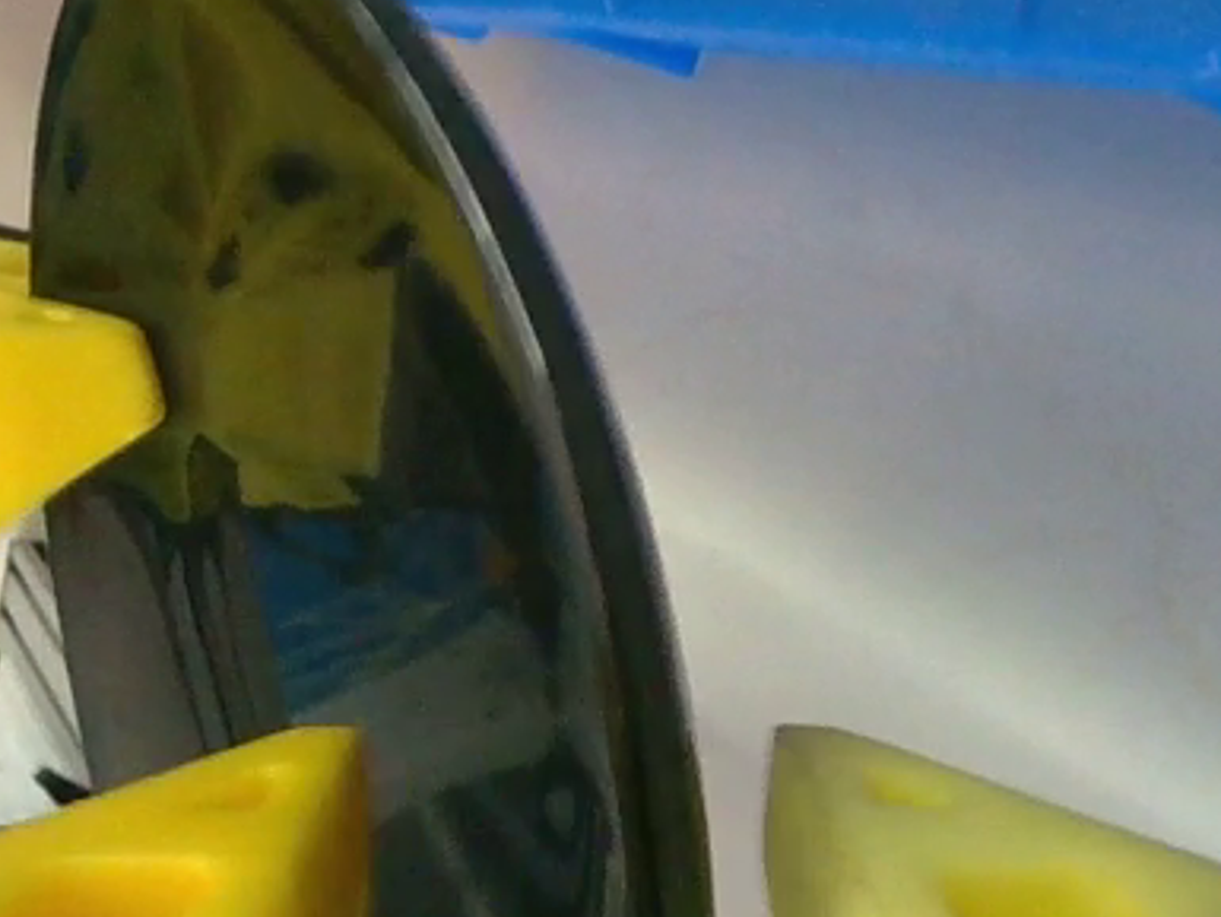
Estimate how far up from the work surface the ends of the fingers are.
165 millimeters
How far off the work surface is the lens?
227 millimeters
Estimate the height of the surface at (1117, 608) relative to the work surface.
0 millimeters
